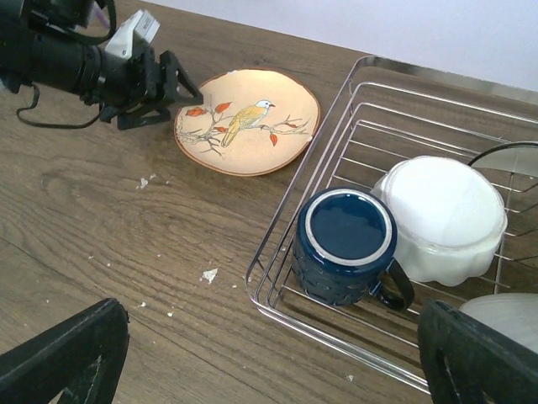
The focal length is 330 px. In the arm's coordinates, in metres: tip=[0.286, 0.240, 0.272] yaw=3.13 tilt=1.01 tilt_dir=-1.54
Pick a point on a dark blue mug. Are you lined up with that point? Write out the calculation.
Dark blue mug: pixel (346, 235)
Where the gripper would land, going straight down: (288, 384)
Error right in the image ≈ 0.052 m
Error up in the image ≈ 0.099 m
Image right, in the arm's axes = (cos(yaw), sin(yaw)) = (cos(3.13), sin(3.13)) = (-1.000, 0.012)
Image up, in the arm's axes = (-sin(yaw), cos(yaw)) = (-0.012, -1.000)
Move = error right × image right + error up × image up = 0.052 × (-1.000, 0.012) + 0.099 × (-0.012, -1.000) = (-0.053, -0.098) m
New position = tip + move = (0.286, 0.240) + (-0.053, -0.098) = (0.233, 0.142) m
Distance to move = √((-0.053)² + (-0.098)²) = 0.111 m
Lined up (within 0.02 m)? 0.111 ≥ 0.02, so no
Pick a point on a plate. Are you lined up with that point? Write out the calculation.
Plate: pixel (256, 119)
Where the gripper would land, going straight down: (288, 384)
Error right in the image ≈ -0.037 m
Error up in the image ≈ 0.333 m
Image right, in the arm's axes = (cos(yaw), sin(yaw)) = (cos(3.13), sin(3.13)) = (-1.000, 0.012)
Image up, in the arm's axes = (-sin(yaw), cos(yaw)) = (-0.012, -1.000)
Move = error right × image right + error up × image up = -0.037 × (-1.000, 0.012) + 0.333 × (-0.012, -1.000) = (0.033, -0.333) m
New position = tip + move = (0.286, 0.240) + (0.033, -0.333) = (0.319, -0.093) m
Distance to move = √(0.033² + (-0.333)²) = 0.335 m
Lined up (within 0.02 m)? 0.335 ≥ 0.02, so no
